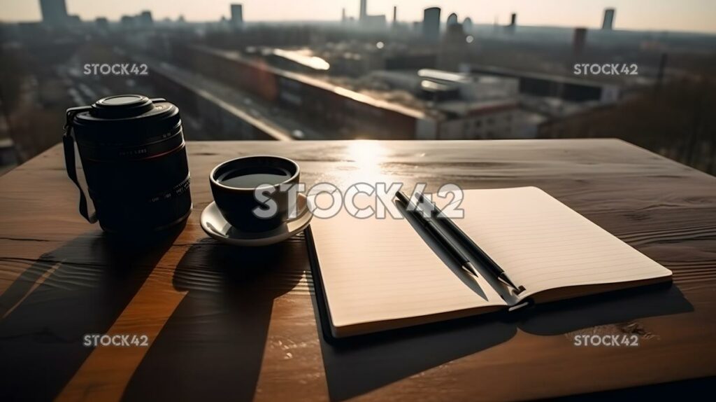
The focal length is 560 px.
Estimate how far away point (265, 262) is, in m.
0.471
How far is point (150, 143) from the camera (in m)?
0.465
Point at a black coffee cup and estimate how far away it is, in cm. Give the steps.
Location: (246, 186)
Endpoints: (214, 197), (298, 183)
Size in pixels = √((298 - 214)² + (197 - 183)²) = 85 px
True size ≈ 7.3 cm
Distance = focal length × true size / size in pixels = 560 × 7.3 / 85 = 48.1 cm
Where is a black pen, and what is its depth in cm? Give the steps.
Location: (471, 245)
Endpoints: (419, 195), (520, 291)
Size in pixels = √((520 - 419)² + (291 - 195)²) = 139 px
True size ≈ 11.7 cm
Distance = focal length × true size / size in pixels = 560 × 11.7 / 139 = 47.1 cm
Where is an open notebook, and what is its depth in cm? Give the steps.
Location: (442, 290)
Endpoints: (322, 276), (668, 270)
Size in pixels = √((668 - 322)² + (276 - 270)²) = 346 px
True size ≈ 28.0 cm
Distance = focal length × true size / size in pixels = 560 × 28.0 / 346 = 45.3 cm
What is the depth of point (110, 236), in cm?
51.1
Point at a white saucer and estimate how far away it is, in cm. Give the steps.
Location: (252, 237)
Endpoints: (203, 228), (310, 221)
Size in pixels = √((310 - 203)² + (228 - 221)²) = 107 px
True size ≈ 9.4 cm
Distance = focal length × true size / size in pixels = 560 × 9.4 / 107 = 49.2 cm
